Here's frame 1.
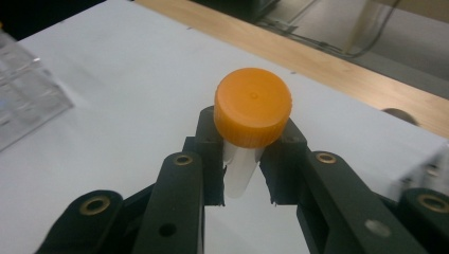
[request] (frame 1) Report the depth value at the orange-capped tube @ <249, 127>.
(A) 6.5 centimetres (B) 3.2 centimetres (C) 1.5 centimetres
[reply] A
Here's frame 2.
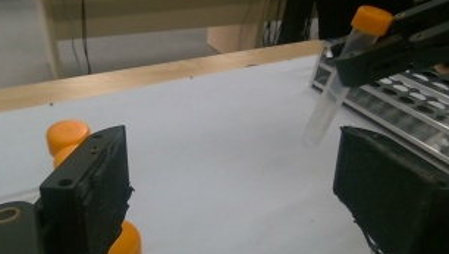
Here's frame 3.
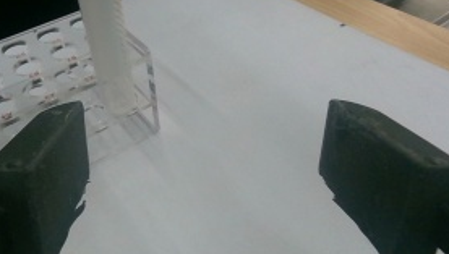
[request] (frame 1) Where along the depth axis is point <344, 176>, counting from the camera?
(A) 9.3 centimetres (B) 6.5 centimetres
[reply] B
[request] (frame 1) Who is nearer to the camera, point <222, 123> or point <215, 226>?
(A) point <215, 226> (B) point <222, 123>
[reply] B
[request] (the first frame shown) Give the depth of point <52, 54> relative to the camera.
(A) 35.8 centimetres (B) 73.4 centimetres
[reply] A
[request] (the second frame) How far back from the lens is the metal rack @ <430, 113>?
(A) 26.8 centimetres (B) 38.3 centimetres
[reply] B
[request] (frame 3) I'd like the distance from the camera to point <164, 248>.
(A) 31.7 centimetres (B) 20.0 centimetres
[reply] B
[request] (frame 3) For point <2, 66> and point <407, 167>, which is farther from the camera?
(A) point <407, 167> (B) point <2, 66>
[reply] B
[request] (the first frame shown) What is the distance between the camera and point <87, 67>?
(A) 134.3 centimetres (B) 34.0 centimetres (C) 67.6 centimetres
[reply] B
